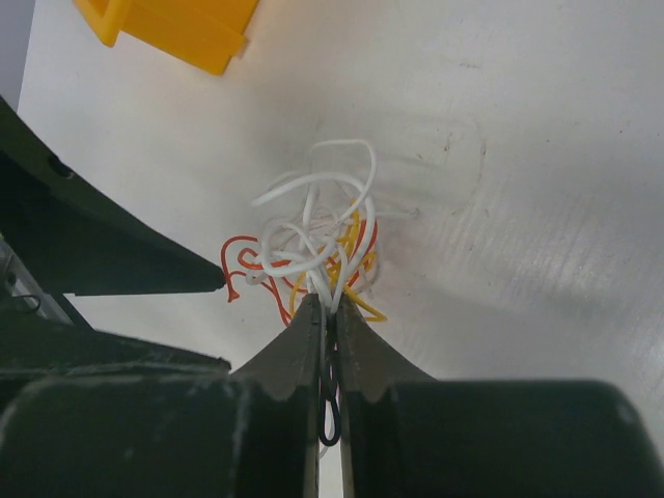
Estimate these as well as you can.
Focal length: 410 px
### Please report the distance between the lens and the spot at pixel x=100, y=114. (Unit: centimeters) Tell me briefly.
The range from the camera to the spot at pixel x=100, y=114 is 38.7 cm.

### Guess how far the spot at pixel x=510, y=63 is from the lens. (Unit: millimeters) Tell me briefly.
From the viewpoint of this photo, the spot at pixel x=510, y=63 is 166 mm away.

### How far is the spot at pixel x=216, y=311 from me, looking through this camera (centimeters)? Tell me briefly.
Measured from the camera, the spot at pixel x=216, y=311 is 27.1 cm away.

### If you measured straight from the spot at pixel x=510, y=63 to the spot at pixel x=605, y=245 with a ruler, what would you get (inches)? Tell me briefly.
Straight-line distance, the spot at pixel x=510, y=63 to the spot at pixel x=605, y=245: 3.2 in.

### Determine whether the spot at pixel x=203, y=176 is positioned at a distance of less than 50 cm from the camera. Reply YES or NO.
YES.

